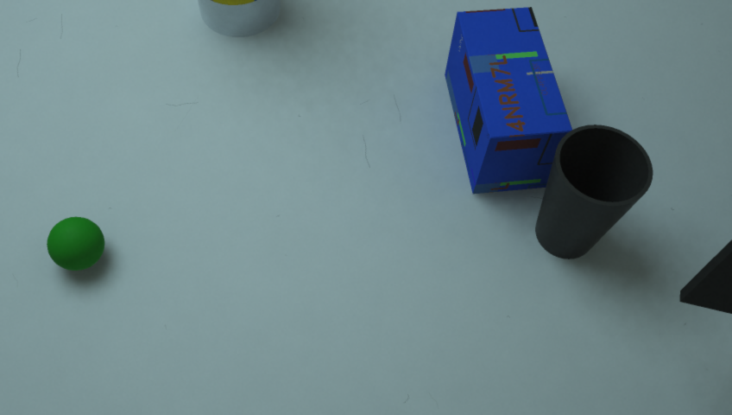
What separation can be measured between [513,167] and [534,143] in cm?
3.3

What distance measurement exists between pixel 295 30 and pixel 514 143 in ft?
0.837

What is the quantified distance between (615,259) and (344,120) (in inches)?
9.89

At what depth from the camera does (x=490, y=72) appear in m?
0.560

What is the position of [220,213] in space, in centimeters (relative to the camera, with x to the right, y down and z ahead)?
(-11.6, 0.5, 57.8)

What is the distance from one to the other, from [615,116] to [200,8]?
0.387 metres

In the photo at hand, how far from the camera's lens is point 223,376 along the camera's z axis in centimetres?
51.1

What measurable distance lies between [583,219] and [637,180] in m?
0.048

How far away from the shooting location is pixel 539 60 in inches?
22.35

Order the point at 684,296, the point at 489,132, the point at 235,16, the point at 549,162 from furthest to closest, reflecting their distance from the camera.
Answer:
the point at 235,16 → the point at 549,162 → the point at 489,132 → the point at 684,296

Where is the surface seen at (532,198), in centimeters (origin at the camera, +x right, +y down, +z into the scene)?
(13.7, -0.7, 59.6)

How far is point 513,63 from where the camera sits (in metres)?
0.565

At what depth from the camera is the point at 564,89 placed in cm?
65.6

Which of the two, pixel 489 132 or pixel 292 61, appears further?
pixel 292 61

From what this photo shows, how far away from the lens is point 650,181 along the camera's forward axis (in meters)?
0.490

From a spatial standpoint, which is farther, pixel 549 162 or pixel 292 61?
pixel 292 61

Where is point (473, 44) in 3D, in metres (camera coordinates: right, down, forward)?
(0.085, -0.129, 0.574)

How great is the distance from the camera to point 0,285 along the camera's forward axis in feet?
1.770

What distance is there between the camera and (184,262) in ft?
1.821

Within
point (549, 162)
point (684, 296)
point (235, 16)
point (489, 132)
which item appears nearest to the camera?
point (684, 296)

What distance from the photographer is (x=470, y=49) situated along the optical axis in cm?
57.1

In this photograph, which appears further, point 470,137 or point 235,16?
point 235,16

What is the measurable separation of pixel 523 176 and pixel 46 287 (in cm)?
37.6
